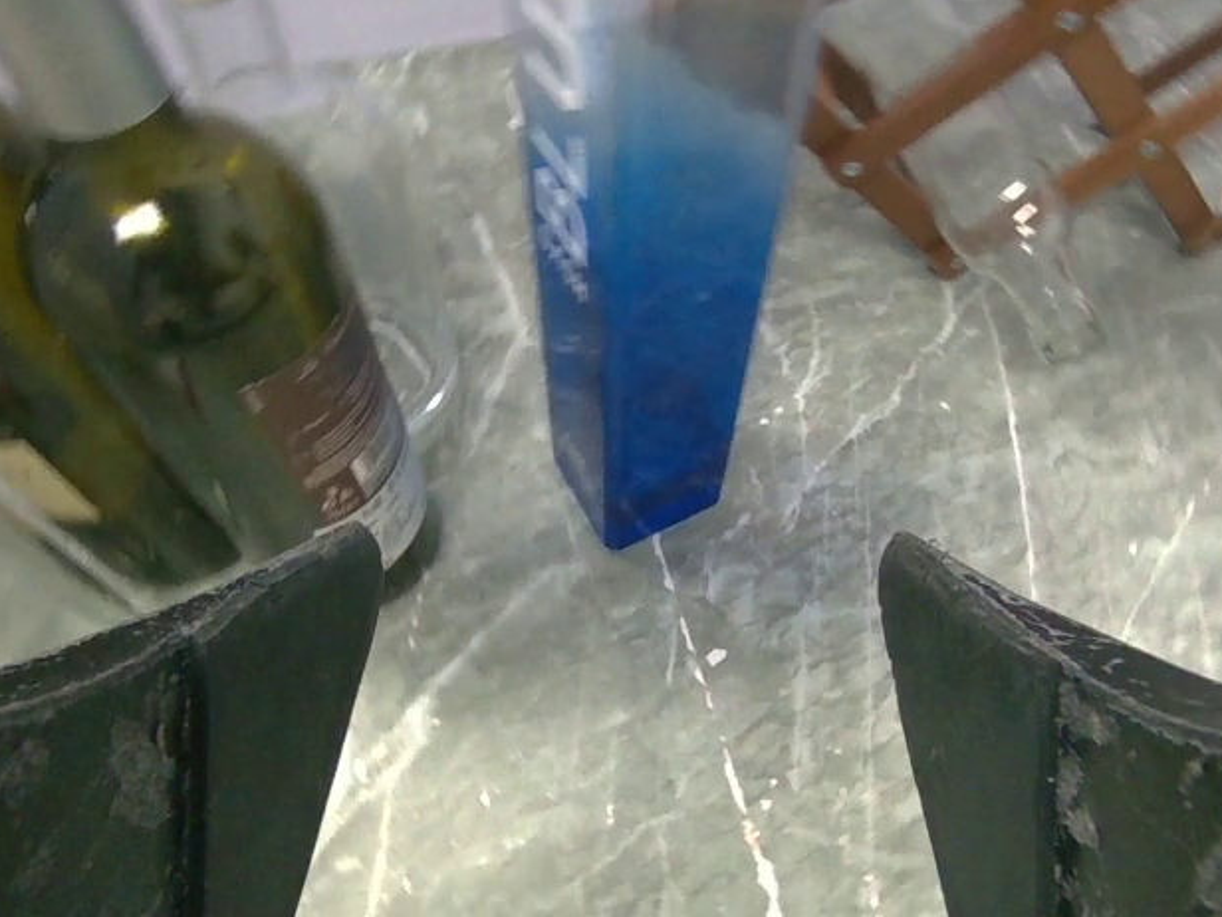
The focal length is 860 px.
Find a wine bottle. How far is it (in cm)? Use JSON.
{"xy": [193, 290], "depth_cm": 20.4}
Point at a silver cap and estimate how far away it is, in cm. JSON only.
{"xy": [48, 8], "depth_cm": 15.9}
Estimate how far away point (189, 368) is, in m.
0.217
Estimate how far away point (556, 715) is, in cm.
33.8
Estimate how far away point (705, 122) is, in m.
0.212
